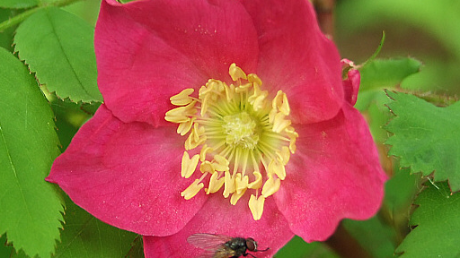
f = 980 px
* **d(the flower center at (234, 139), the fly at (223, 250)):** 2.2 centimetres.
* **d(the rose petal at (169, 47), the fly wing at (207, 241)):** 2.5 centimetres.
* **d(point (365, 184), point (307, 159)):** 1.2 centimetres.
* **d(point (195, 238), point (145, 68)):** 2.2 centimetres.
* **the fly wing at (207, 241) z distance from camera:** 12.1 centimetres.
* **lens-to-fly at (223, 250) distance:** 11.7 centimetres.
